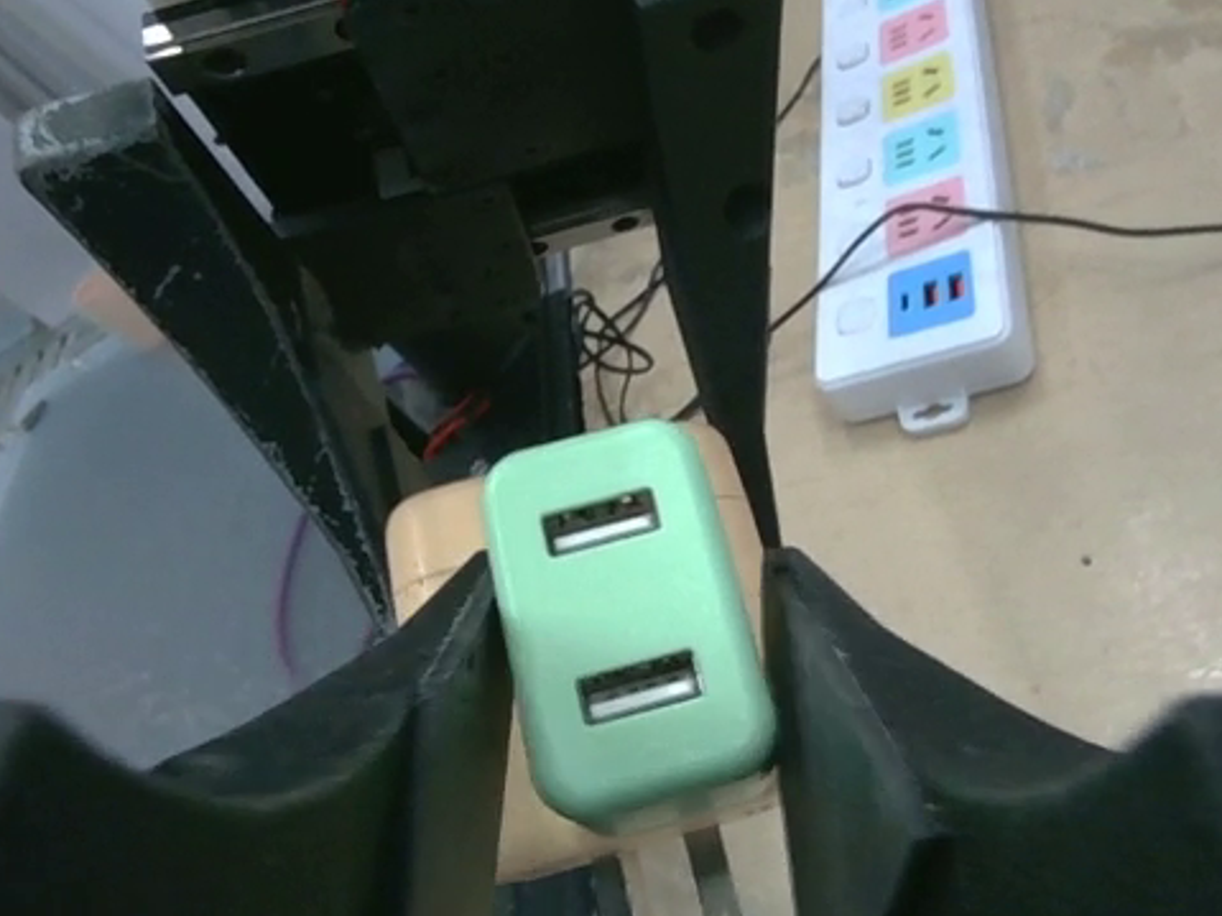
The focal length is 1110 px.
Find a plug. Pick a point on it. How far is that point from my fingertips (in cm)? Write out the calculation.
Where the fingertips would meet: pixel (643, 523), depth ≈ 14.8 cm
Plug: pixel (618, 598), depth ≈ 11.5 cm
Ahead = object depth - fingertip depth = 11.5 - 14.8 = -3.3 cm
Right of the fingertips ≈ -0.2 cm
Down from the fingertips ≈ 0.2 cm
Distance = sqrt(ahead^2 + right^2 + down^2) = sqrt((-3.3)^2 + (-0.2)^2 + 0.2^2) = 3.3 cm
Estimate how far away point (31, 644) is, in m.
0.689
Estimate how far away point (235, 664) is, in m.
0.563
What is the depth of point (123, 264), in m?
0.161
